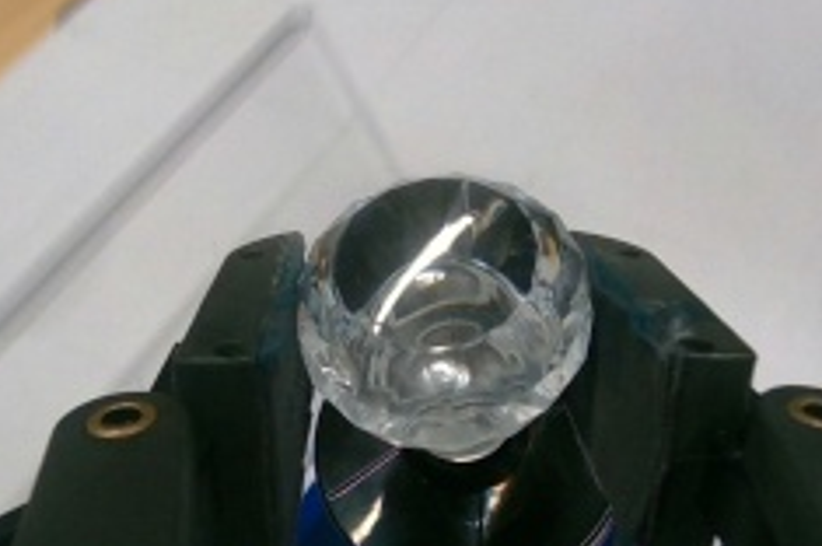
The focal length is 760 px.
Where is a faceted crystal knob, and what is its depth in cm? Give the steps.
Location: (442, 316)
Edge pixels: (304, 282), (587, 348)
Span in the image = sqrt((587 - 304)^2 + (348 - 282)^2) = 291 px
Actual span: about 3.6 cm
Distance = focal length * actual span / span in the image = 760 * 3.6 / 291 = 9.4 cm
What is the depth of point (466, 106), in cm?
27.5
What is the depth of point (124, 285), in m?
0.253
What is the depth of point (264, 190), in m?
0.266
